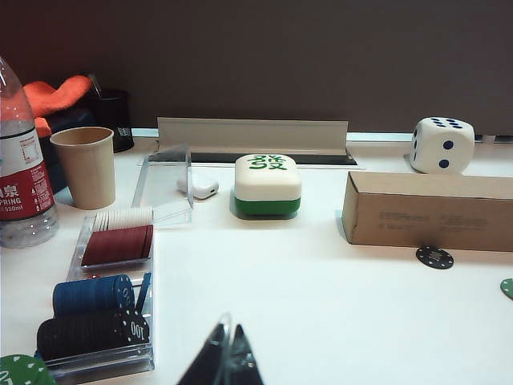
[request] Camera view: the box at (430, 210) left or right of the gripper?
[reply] right
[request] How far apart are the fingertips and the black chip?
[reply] 36.8 cm
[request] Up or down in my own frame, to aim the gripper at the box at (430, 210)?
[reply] down
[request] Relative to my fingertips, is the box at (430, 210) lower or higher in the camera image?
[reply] higher
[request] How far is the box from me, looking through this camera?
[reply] 40.4 cm
